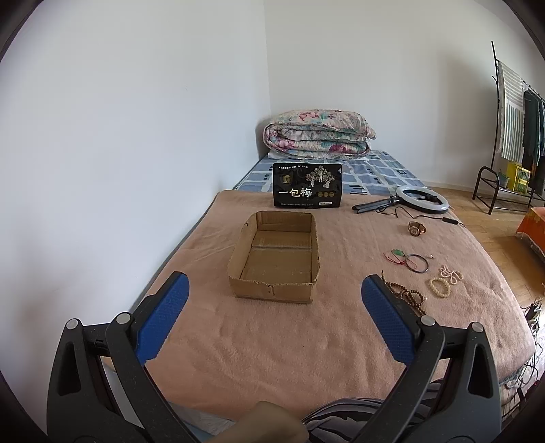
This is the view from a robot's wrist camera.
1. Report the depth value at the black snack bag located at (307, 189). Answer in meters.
approx. 0.692 m
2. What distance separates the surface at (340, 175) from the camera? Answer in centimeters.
approx. 67.6 cm
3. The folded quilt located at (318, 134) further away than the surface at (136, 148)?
yes
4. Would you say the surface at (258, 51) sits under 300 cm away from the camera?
yes
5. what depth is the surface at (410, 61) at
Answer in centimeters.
approx. 116.4 cm
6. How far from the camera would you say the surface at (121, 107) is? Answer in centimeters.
approx. 30.8 cm
